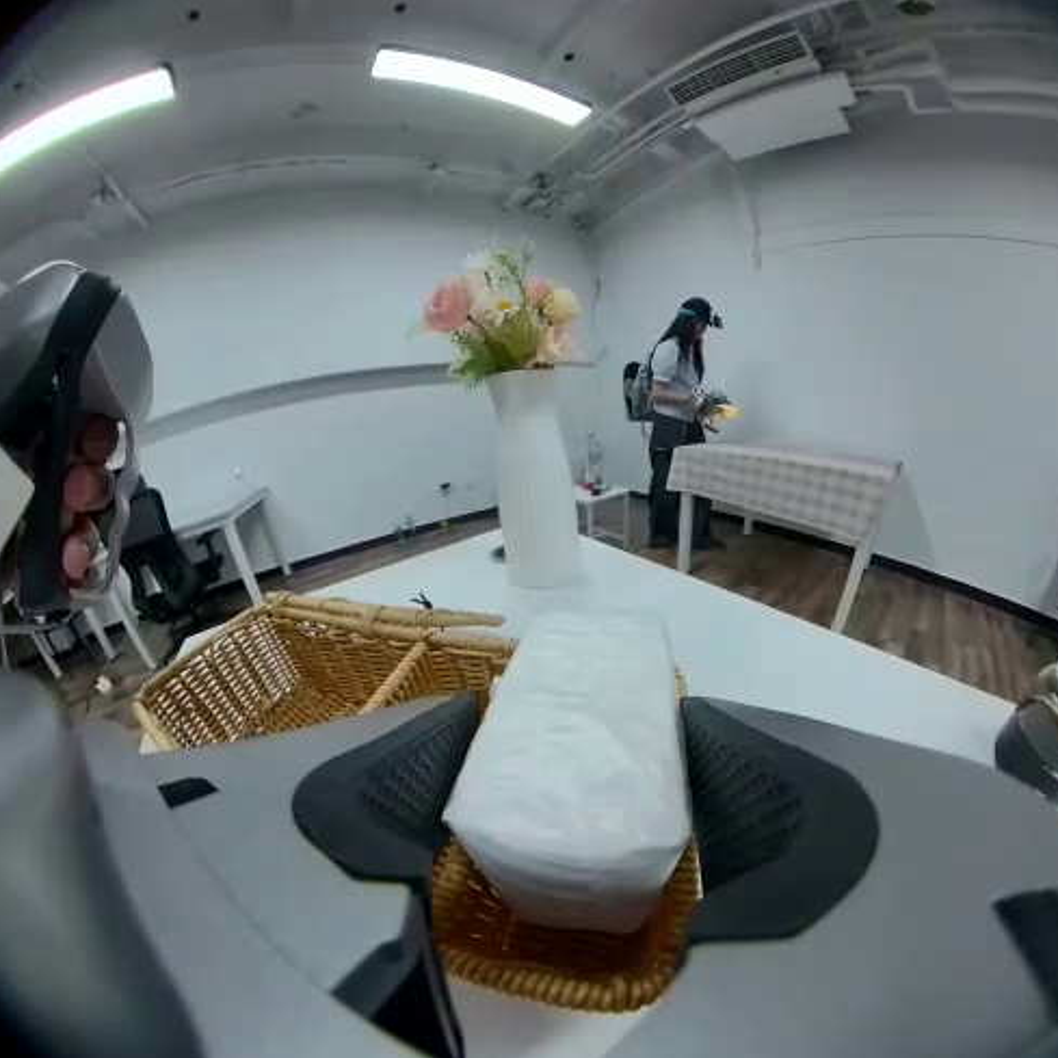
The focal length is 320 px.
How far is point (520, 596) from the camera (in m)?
0.366
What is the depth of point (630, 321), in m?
2.745
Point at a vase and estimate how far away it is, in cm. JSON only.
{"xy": [539, 535], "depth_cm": 34.6}
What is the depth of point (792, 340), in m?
1.743
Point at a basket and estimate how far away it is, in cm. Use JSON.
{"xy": [295, 663], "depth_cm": 20.9}
